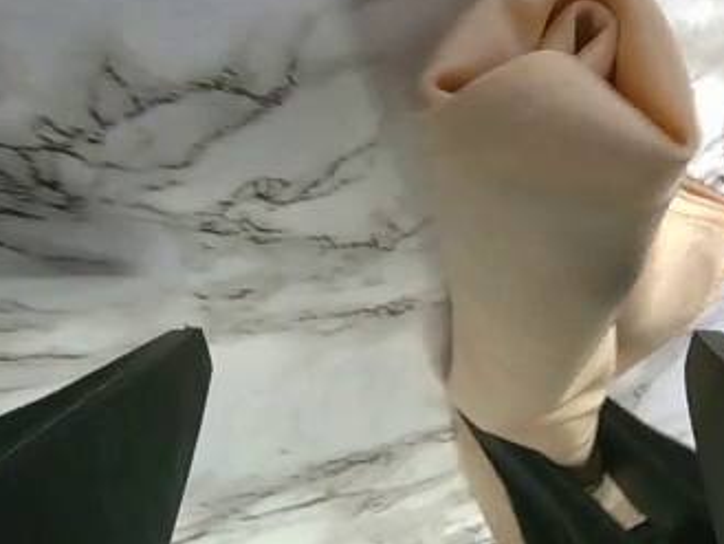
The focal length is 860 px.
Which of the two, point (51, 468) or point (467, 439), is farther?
point (467, 439)

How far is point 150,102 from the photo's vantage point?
134mm

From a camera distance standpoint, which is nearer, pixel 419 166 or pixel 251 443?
pixel 419 166

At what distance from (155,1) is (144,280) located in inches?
2.34

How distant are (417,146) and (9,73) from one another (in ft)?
0.24

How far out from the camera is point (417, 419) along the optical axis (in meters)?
0.26

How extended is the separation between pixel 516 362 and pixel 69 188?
9.3cm

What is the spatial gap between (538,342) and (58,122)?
95mm

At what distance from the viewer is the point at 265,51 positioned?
5.30 inches

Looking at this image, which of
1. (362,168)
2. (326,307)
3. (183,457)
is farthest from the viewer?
(326,307)

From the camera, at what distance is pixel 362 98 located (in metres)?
0.15

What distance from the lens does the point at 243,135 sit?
147 mm

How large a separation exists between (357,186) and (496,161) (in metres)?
0.04

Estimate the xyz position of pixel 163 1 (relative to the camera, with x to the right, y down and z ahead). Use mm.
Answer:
(-27, -37, 121)

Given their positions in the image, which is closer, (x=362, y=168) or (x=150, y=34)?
(x=150, y=34)

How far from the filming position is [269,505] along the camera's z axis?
0.873 ft

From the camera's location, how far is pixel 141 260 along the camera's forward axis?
160mm

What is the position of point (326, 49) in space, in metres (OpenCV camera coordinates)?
(-0.005, -0.036, 0.139)

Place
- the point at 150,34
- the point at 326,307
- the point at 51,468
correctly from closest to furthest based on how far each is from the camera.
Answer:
1. the point at 51,468
2. the point at 150,34
3. the point at 326,307

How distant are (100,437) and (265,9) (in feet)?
0.21

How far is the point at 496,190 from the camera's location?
0.449ft

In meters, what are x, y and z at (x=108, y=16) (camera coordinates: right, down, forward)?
(-0.034, -0.034, 0.120)

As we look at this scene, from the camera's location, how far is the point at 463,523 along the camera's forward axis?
365mm
